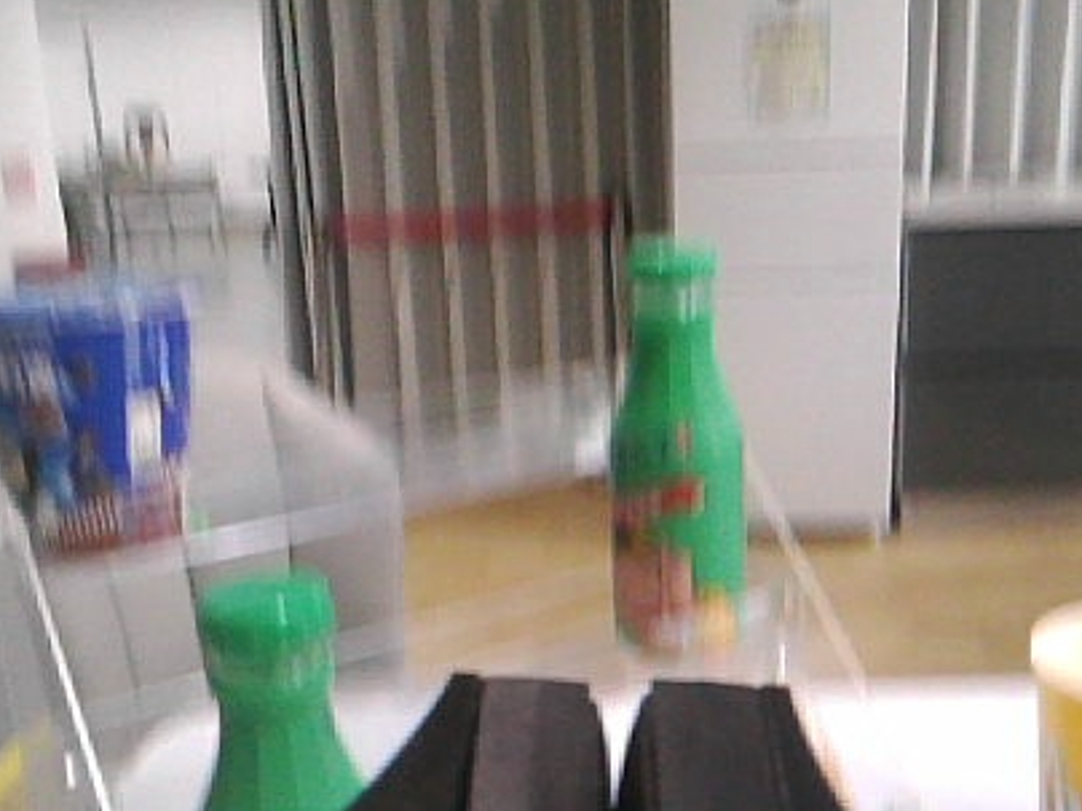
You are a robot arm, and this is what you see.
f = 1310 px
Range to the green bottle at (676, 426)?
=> 0.595 m.
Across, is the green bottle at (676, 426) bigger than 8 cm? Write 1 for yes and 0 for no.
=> 0
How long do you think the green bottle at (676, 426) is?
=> 0.189 m.
